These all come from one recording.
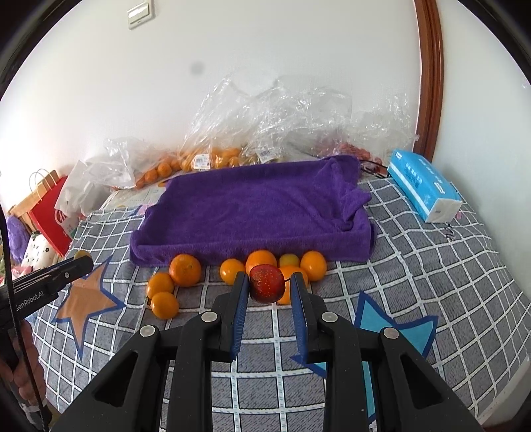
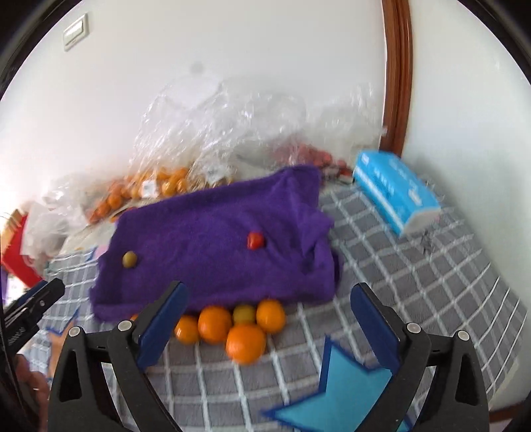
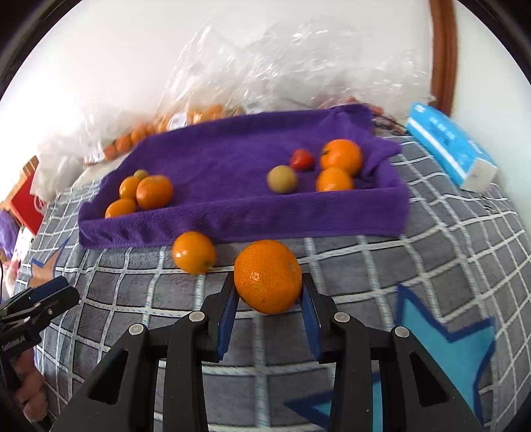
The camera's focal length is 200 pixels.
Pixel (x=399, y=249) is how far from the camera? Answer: 13.9 cm
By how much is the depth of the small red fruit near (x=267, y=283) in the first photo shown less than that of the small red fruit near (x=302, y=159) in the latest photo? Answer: 9.3 cm
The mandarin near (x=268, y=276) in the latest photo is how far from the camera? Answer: 9.5 cm
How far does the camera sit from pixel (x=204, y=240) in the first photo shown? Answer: 29.7 cm
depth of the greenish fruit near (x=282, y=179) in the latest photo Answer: 17.9 cm
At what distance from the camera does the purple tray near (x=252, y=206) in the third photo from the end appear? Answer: 34.3 cm
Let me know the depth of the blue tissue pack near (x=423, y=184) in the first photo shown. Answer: 26.6 cm
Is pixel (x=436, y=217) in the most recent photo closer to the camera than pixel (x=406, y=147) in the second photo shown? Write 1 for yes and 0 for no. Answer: 1
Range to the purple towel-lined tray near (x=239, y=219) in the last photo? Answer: 14.8 cm
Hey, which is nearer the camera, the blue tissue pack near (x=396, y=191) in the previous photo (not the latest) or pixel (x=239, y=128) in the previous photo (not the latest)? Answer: the blue tissue pack near (x=396, y=191) in the previous photo (not the latest)
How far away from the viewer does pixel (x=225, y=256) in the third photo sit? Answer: 15.5 cm
